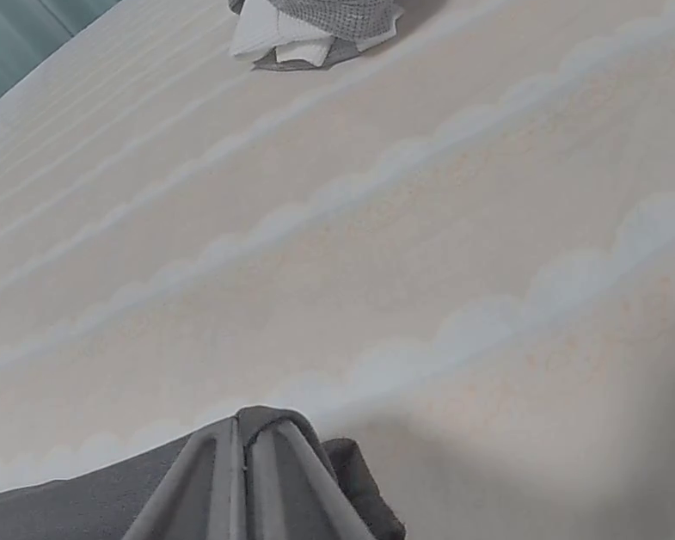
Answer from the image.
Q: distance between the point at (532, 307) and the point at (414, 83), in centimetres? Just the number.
12.2
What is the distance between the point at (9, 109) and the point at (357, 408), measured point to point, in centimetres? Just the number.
109.1
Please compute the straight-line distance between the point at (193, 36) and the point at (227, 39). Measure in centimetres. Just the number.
8.9
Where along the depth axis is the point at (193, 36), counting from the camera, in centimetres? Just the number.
40.3
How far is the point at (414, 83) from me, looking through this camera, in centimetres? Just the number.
19.9
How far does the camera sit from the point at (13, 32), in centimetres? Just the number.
115.4
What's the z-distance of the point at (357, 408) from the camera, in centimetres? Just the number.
13.1
